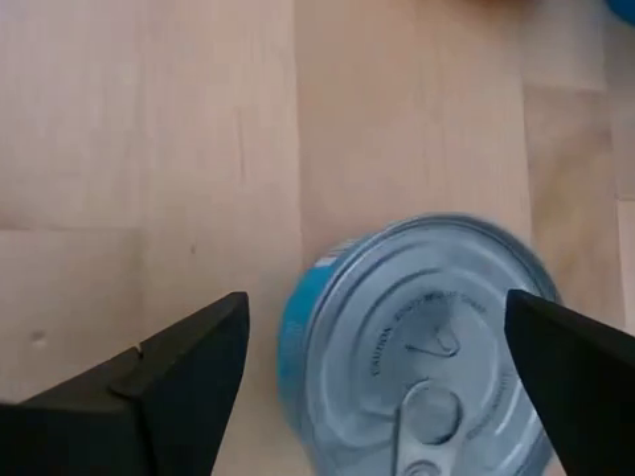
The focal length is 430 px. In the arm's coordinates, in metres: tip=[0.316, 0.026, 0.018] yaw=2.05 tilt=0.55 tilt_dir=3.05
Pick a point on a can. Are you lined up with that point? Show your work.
Can: pixel (394, 312)
Where the gripper would land: (383, 308)
Gap right in the image ≈ 0.004 m
Gap up in the image ≈ -0.001 m
Image right, in the arm's axes = (cos(yaw), sin(yaw)) = (cos(2.05), sin(2.05)) = (-0.461, 0.887)
Image up, in the arm's axes = (-sin(yaw), cos(yaw)) = (-0.887, -0.461)
Move = gap right × image right + gap up × image up = 0.004 × (-0.461, 0.887) + (-0.001) × (-0.887, -0.461) = (-0.001, 0.004) m
New position = tip + move = (0.316, 0.026) + (-0.001, 0.004) = (0.315, 0.030) m
Length of the move = √((-0.001)² + 0.004²) = 0.004 m
Lined up (within 0.02 m)? 0.004 < 0.02, so yes
